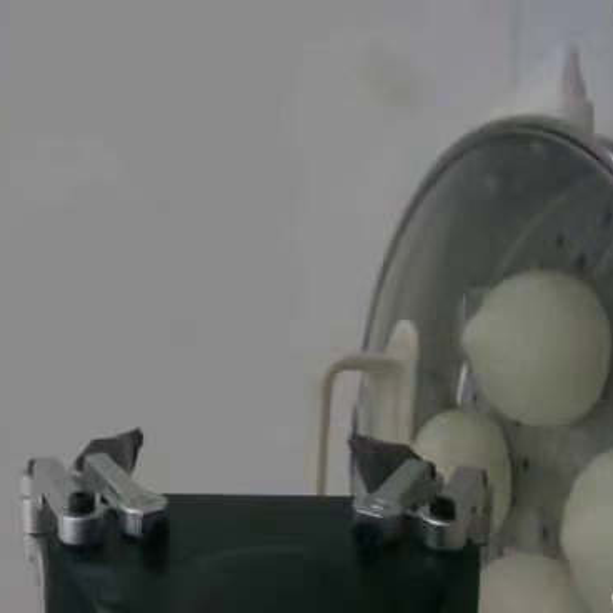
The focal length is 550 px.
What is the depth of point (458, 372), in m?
0.365
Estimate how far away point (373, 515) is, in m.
0.154
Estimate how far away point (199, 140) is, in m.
0.578
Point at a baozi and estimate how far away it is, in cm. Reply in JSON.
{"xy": [540, 342], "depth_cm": 27.4}
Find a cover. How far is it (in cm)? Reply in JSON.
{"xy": [523, 200], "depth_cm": 28.8}
